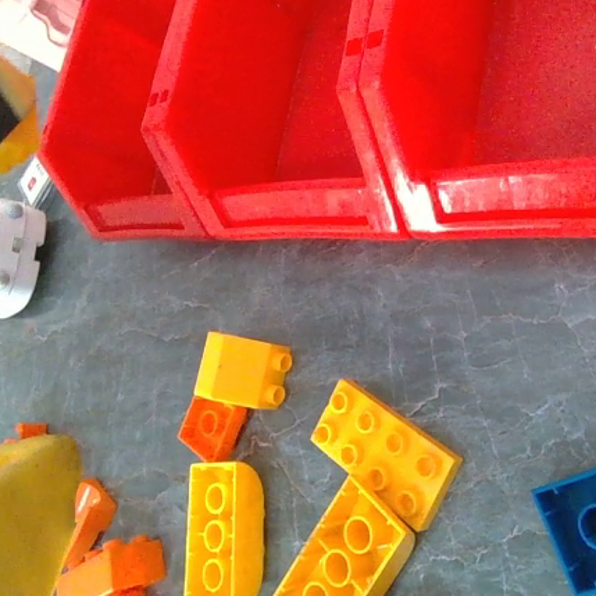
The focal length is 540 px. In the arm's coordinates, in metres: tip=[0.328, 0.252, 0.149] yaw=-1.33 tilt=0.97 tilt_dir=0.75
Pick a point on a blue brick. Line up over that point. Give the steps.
Blue brick: at (591, 534)
Going straight down, the gripper lands at: (567, 459)
Offset right in the picture ~ 0.010 m
Offset up in the picture ~ -0.022 m
Picture right, in the arm's axes = (cos(yaw), sin(yaw)) = (cos(-1.33), sin(-1.33)) = (0.238, -0.971)
Picture up, in the arm's axes = (-sin(yaw), cos(yaw)) = (0.971, 0.238)
Move = offset right * picture right + offset up * picture up = 0.010 * (0.238, -0.971) + (-0.022) * (0.971, 0.238) = (-0.019, -0.015) m
New position = tip + move = (0.328, 0.252) + (-0.019, -0.015) = (0.309, 0.237) m
Distance to move = sqrt((-0.019)**2 + (-0.015)**2) = 0.024 m
Already lined up (within 0.02 m)? 0.024 >= 0.02, so no
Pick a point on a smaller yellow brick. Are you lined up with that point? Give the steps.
Smaller yellow brick: at (243, 371)
Going straight down, the gripper lands at: (567, 459)
Offset right in the picture ~ -0.139 m
Offset up in the picture ~ 0.040 m
Picture right, in the arm's axes = (cos(yaw), sin(yaw)) = (cos(-1.33), sin(-1.33)) = (0.238, -0.971)
Picture up, in the arm's axes = (-sin(yaw), cos(yaw)) = (0.971, 0.238)
Move = offset right * picture right + offset up * picture up = -0.139 * (0.238, -0.971) + 0.040 * (0.971, 0.238) = (0.006, 0.144) m
New position = tip + move = (0.328, 0.252) + (0.006, 0.144) = (0.334, 0.396) m
Distance to move = sqrt(0.006**2 + 0.144**2) = 0.144 m
Lined up (within 0.02 m)? 0.144 >= 0.02, so no
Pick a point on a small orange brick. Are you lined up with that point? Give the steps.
Small orange brick: at (211, 423)
Going straight down, the gripper lands at: (567, 459)
Offset right in the picture ~ -0.177 m
Offset up in the picture ~ 0.019 m
Picture right, in the arm's axes = (cos(yaw), sin(yaw)) = (cos(-1.33), sin(-1.33)) = (0.238, -0.971)
Picture up, in the arm's axes = (-sin(yaw), cos(yaw)) = (0.971, 0.238)
Move = offset right * picture right + offset up * picture up = -0.177 * (0.238, -0.971) + 0.019 * (0.971, 0.238) = (-0.024, 0.176) m
New position = tip + move = (0.328, 0.252) + (-0.024, 0.176) = (0.304, 0.428) m
Distance to move = sqrt((-0.024)**2 + 0.176**2) = 0.178 m
Lined up (within 0.02 m)? 0.178 >= 0.02, so no
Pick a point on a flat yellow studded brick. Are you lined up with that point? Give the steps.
Flat yellow studded brick: at (382, 450)
Going straight down, the gripper lands at: (567, 459)
Offset right in the picture ~ -0.070 m
Offset up in the picture ~ 0.004 m
Picture right, in the arm's axes = (cos(yaw), sin(yaw)) = (cos(-1.33), sin(-1.33)) = (0.238, -0.971)
Picture up, in the arm's axes = (-sin(yaw), cos(yaw)) = (0.971, 0.238)
Move = offset right * picture right + offset up * picture up = -0.070 * (0.238, -0.971) + 0.004 * (0.971, 0.238) = (-0.013, 0.069) m
New position = tip + move = (0.328, 0.252) + (-0.013, 0.069) = (0.315, 0.321) m
Distance to move = sqrt((-0.013)**2 + 0.069**2) = 0.070 m
Lined up (within 0.02 m)? 0.070 >= 0.02, so no
